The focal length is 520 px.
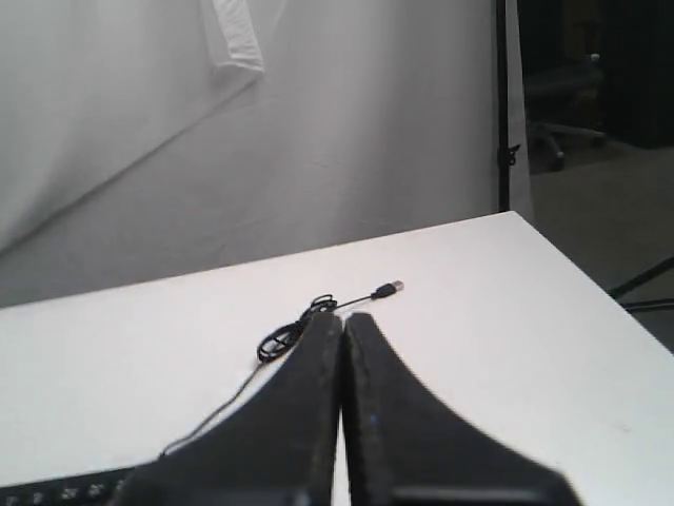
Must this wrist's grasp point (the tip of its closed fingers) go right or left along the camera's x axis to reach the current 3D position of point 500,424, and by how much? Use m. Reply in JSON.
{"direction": "right", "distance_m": 0.115}

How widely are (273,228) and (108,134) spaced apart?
1.166ft

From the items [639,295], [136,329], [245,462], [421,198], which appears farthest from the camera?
[639,295]

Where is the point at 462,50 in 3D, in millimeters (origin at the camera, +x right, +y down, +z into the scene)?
(247, -354, 1017)

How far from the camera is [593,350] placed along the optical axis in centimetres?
42.5

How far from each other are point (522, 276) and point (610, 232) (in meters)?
1.631

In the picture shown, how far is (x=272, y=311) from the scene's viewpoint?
55.5 cm

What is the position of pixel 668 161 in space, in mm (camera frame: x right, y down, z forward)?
(1561, -331, 2464)

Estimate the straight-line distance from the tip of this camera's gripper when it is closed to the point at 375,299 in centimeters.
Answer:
42.8

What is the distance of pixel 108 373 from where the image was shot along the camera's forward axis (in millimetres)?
500

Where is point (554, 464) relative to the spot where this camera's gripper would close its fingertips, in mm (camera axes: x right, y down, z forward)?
(139, 115, 217)

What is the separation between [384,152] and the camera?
1060 mm

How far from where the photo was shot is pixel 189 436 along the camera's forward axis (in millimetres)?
408

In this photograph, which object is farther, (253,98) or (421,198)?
(421,198)

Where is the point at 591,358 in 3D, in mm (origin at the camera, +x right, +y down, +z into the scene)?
(203, 101, 417)

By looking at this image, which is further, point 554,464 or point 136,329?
point 136,329

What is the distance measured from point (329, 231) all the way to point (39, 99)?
58.6 cm

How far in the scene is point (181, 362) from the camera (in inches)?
19.60

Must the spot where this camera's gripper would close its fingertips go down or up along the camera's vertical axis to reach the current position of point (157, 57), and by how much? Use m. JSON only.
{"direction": "up", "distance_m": 0.348}

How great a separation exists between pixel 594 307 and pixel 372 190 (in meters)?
0.648

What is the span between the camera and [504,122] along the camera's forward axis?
1065 mm

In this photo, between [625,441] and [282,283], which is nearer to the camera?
[625,441]

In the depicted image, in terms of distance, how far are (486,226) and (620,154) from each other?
93.07 inches

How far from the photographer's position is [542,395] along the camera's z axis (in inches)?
15.38

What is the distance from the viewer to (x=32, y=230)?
1.004 m

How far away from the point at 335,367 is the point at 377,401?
0.050 ft

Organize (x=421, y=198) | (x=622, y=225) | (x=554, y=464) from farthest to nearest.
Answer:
(x=622, y=225), (x=421, y=198), (x=554, y=464)
